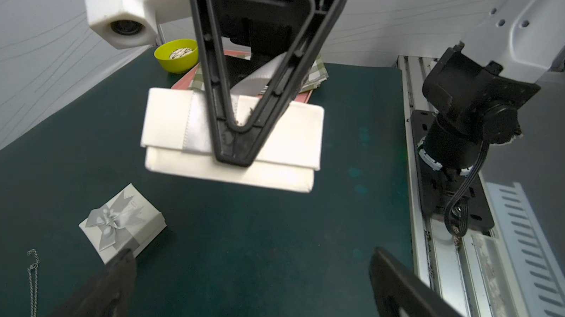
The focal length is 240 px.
(1) In the wrist camera image, what side-to-side and up-down translation aligns the tool tip with the white ribboned box at (283, 145), in mm?
Solution: 12 millimetres to the right; 40 millimetres up
(2) What is the depth value of the white ribboned box at (283, 145), in mm?
Solution: 96 millimetres
